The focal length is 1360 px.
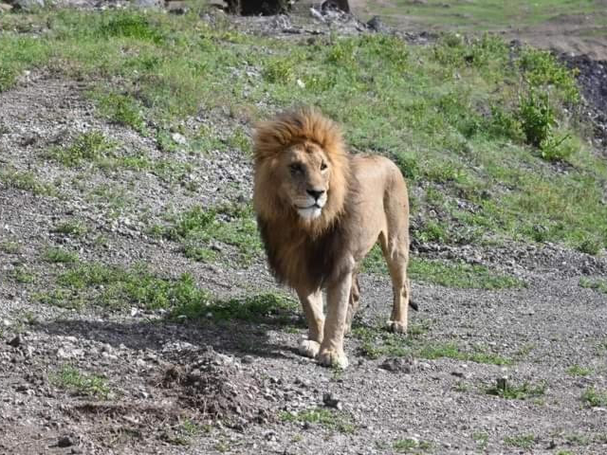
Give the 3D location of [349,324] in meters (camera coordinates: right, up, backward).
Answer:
(0.35, -0.73, -10.27)

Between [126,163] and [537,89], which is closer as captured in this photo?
[126,163]

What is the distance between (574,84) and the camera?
70.1ft

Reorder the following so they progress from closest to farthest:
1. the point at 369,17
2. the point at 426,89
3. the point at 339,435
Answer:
the point at 339,435 → the point at 426,89 → the point at 369,17

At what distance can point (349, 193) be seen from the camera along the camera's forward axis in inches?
375

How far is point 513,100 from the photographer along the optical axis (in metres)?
19.7

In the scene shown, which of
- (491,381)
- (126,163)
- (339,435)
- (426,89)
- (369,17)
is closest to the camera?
(339,435)

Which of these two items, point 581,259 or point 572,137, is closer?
point 581,259

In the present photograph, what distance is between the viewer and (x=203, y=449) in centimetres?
710

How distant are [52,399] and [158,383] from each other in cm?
70

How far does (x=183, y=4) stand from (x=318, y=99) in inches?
364

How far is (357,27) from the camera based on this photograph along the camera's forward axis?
74.5 feet

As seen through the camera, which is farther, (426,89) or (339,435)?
(426,89)

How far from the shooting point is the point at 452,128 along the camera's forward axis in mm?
17679

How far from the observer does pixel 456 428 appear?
798cm

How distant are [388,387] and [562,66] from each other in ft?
46.4

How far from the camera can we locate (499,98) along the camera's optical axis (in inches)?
774

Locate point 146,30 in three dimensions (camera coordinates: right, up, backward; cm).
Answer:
(-203, 254, -1754)

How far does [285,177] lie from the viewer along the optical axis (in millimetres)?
9140

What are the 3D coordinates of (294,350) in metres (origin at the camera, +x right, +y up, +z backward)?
(-0.06, -0.86, -9.54)

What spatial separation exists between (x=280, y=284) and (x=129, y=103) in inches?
210

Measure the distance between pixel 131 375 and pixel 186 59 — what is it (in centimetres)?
902

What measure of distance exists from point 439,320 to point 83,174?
3839mm
